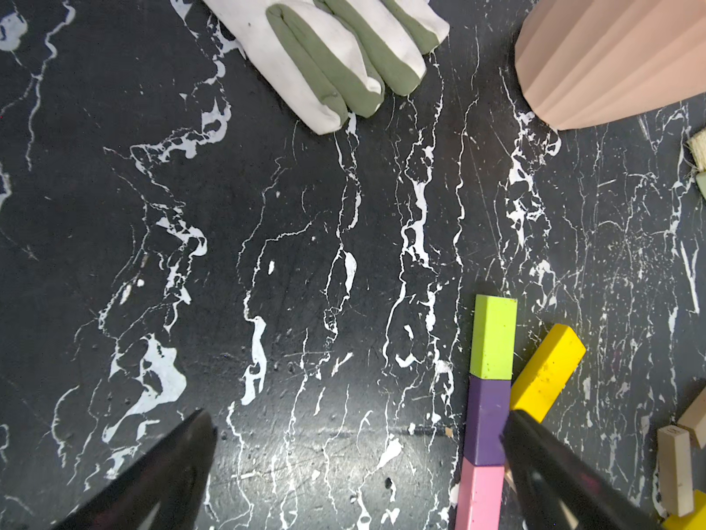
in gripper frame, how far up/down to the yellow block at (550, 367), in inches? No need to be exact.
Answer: The gripper should go 4 inches down.
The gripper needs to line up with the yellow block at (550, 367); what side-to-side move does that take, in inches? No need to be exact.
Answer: It comes to 6 inches right.
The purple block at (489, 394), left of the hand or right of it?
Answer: Going by the photo, right.
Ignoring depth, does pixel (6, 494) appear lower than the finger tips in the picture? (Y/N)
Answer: Y.
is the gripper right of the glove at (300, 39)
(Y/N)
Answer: Y
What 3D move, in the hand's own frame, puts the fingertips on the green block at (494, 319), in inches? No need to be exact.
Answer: You'd move 4 inches right, 2 inches down and 5 inches forward.
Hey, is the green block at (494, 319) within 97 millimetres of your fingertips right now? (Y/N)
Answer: N
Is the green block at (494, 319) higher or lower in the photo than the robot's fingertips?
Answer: In the photo, the green block at (494, 319) appears higher than the robot's fingertips.
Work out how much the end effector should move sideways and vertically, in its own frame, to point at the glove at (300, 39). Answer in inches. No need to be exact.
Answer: The alignment correction needed for the glove at (300, 39) in gripper coordinates is 2 inches left and 5 inches up.
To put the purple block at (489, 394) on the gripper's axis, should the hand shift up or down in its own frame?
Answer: Move the gripper down.
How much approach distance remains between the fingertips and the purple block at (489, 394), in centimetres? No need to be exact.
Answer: 10 centimetres forward.
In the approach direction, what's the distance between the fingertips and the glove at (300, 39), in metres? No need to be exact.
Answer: 0.18 metres more.
